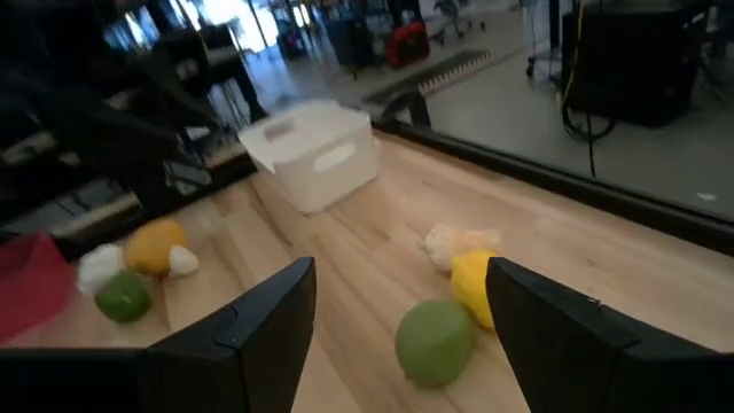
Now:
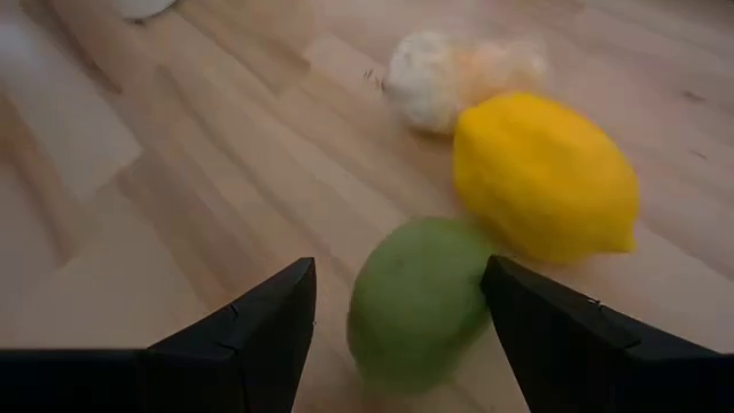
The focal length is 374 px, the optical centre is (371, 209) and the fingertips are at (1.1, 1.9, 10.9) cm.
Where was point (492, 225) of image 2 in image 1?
[464, 307]
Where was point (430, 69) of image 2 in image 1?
[442, 239]
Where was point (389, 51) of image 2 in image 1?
[427, 232]
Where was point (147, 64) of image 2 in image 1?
[307, 234]
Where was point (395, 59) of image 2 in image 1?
[428, 235]
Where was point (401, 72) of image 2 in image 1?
[430, 241]
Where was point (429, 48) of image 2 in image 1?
[443, 231]
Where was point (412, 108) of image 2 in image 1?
[434, 256]
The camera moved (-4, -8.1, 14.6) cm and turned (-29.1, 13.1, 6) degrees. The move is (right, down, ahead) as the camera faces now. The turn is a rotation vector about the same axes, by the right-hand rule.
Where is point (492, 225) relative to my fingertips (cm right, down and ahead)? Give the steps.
In image 1: (464, 307)
Lens distortion: small
Without the rotation = (464, 307) rotated by (29.1, -13.1, -6) degrees = (375, 107)
Shift in y = 107 - 225 = -118 px
Pixels from centre = 107 - 209 = -102 px
Depth = (focal length · move down - pixels from centre · move ahead) / shift = (374 · (-8.1) - (-102) · 14.6) / (-118) = (-3029.4 - (-1489.2)) / (-118) = -1540.2 / (-118) = 13.1 cm
Right of the camera = (x - centre x) · depth / focal length = (492 - 371) · 13.1 / 374 = 4.2 cm
Down from the camera = (y - centre y) · depth / focal length = (225 - 209) · 13.1 / 374 = 0.6 cm
From the fingertips = (right, down, depth) - fingertips = (4.2, 0.6, 13.1) - (1.1, 1.9, 10.9) = (3.1, -1.3, 2.2) cm
Between the fingers? no
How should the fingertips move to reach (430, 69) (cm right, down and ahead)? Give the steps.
In image 1: (442, 239)
Lens distortion: small
Without the rotation = (442, 239) rotated by (29.1, -13.1, -6) degrees = (349, 35)
Shift in x = 349 - 430 = -81 px
Pixels from centre = 349 - 371 = -22 px
Depth = (focal length · move right - pixels from centre · move ahead) / shift = (374 · (-4) - (-22) · 14.6) / (-81) = (-1496 - (-321.2)) / (-81) = -1174.8 / (-81) = 14.5 cm
Right of the camera = (x - centre x) · depth / focal length = (430 - 371) · 14.5 / 374 = 2.3 cm
Down from the camera = (y - centre y) · depth / focal length = (69 - 209) · 14.5 / 374 = -5.4 cm
From the fingertips = (right, down, depth) - fingertips = (2.3, -5.4, 14.5) - (1.1, 1.9, 10.9) = (1.2, -7.3, 3.6) cm
Between the fingers? no
